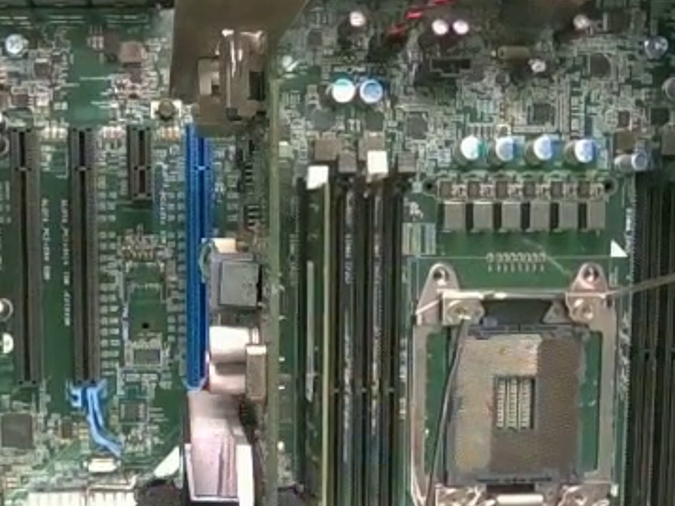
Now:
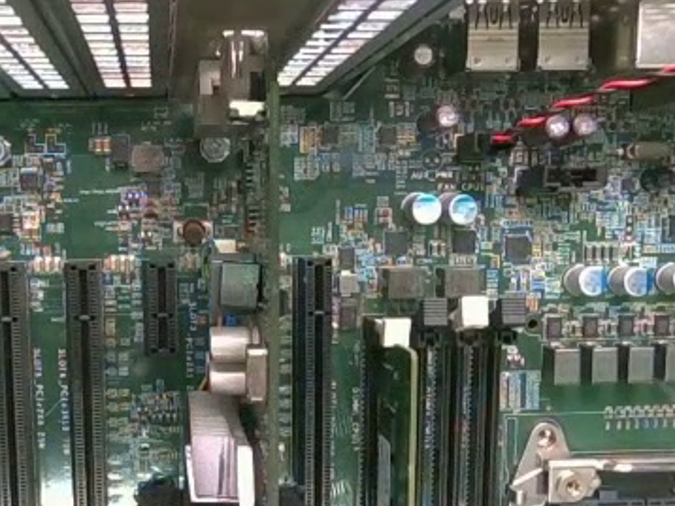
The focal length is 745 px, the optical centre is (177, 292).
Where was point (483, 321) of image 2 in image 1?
[384, 170]
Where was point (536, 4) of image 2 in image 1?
out of view
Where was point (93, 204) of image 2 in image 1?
[90, 88]
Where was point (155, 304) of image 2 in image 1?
[136, 159]
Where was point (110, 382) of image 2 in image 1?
[101, 226]
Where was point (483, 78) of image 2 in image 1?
out of view
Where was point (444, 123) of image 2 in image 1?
[355, 24]
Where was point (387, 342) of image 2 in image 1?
[310, 185]
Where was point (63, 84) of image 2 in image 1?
out of view
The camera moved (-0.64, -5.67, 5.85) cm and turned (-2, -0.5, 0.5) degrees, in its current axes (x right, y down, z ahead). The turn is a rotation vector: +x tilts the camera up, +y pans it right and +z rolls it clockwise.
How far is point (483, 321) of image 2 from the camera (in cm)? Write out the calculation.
In image 1: (384, 170)
Lens distortion: small
Corrected for the turn = (384, 170) rotated by (2, 0.5, -0.5) degrees = (391, 141)
Parallax in y = 141 - 321 = -180 px
Pixels from centre = 141 - 292 = -151 px
Depth = (focal length * move down - pixels from centre * move ahead) / parallax = (745 * (-5.67) - (-151) * 5.85) / (-180) = (-4224.15 - (-883.35)) / (-180) = -3340.8 / (-180) = 18.6 cm
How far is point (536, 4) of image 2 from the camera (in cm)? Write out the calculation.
In image 1: out of view, so can't triangulate
Depth ≈ 18.1 cm
